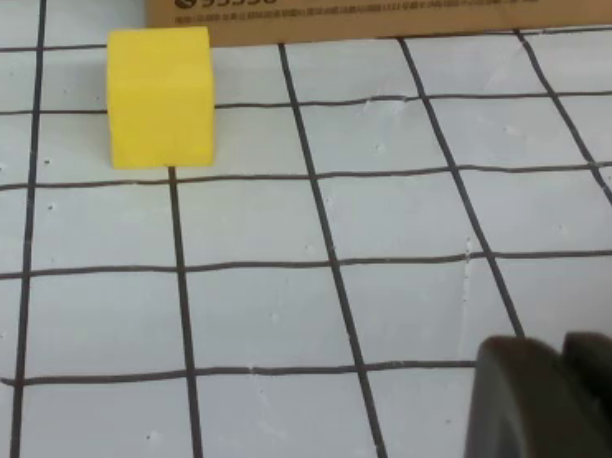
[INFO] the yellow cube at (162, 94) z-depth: 35 centimeters
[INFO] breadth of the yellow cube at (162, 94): 4 centimeters
